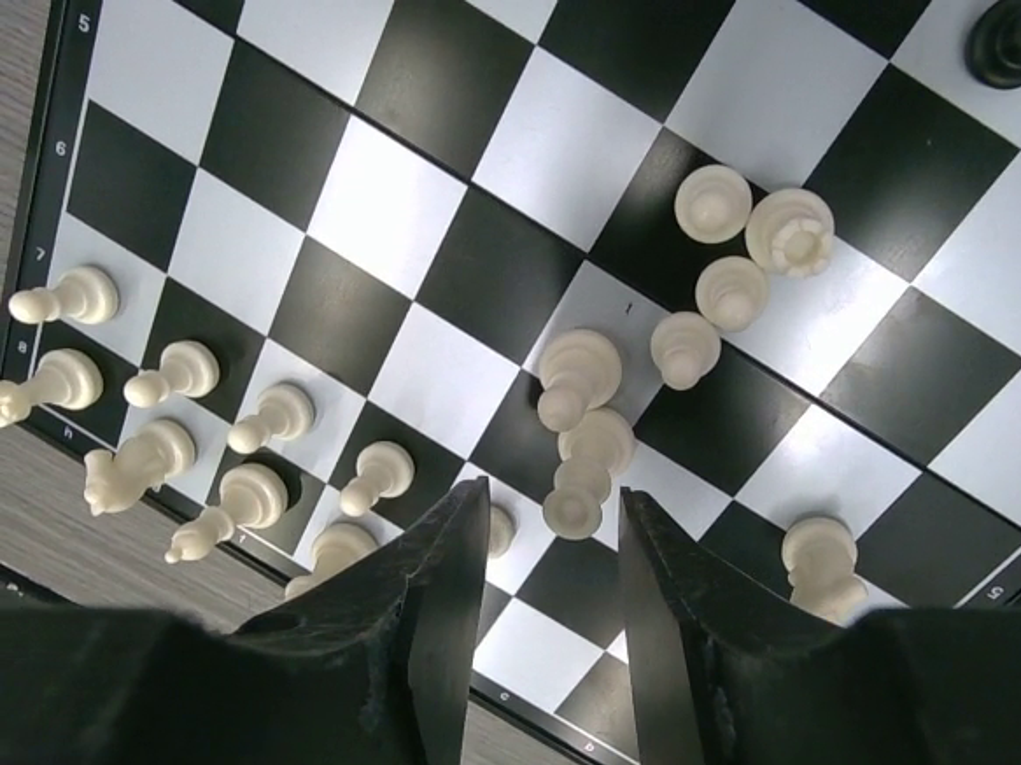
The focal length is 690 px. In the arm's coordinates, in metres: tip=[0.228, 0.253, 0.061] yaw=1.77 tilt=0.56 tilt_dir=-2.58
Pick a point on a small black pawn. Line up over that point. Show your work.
Small black pawn: pixel (1018, 39)
Spot straight below the gripper: (550, 501)
Offset right in the image ≈ 0.079 m
Offset up in the image ≈ 0.090 m
Image right, in the arm's axes = (cos(yaw), sin(yaw)) = (cos(1.77), sin(1.77)) = (-0.198, 0.980)
Image up, in the arm's axes = (-sin(yaw), cos(yaw)) = (-0.980, -0.198)
Move = offset right * image right + offset up * image up = 0.079 * (-0.198, 0.980) + 0.090 * (-0.980, -0.198) = (-0.104, 0.060) m
New position = tip + move = (0.228, 0.253) + (-0.104, 0.060) = (0.124, 0.313) m
Length of the move = sqrt((-0.104)^2 + 0.060^2) = 0.120 m
Lined up before the move (within 0.02 m)? 0.120 >= 0.02, so no
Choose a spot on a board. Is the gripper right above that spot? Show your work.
Board: pixel (368, 200)
Spot straight below the gripper: (550, 501)
Offset right in the image ≈ -0.050 m
Offset up in the image ≈ 0.061 m
Image right, in the arm's axes = (cos(yaw), sin(yaw)) = (cos(1.77), sin(1.77)) = (-0.198, 0.980)
Image up, in the arm's axes = (-sin(yaw), cos(yaw)) = (-0.980, -0.198)
Move = offset right * image right + offset up * image up = -0.050 * (-0.198, 0.980) + 0.061 * (-0.980, -0.198) = (-0.050, -0.061) m
New position = tip + move = (0.228, 0.253) + (-0.050, -0.061) = (0.178, 0.192) m
Length of the move = sqrt((-0.050)^2 + (-0.061)^2) = 0.079 m
Lined up (within 0.02 m)? 0.079 >= 0.02, so no
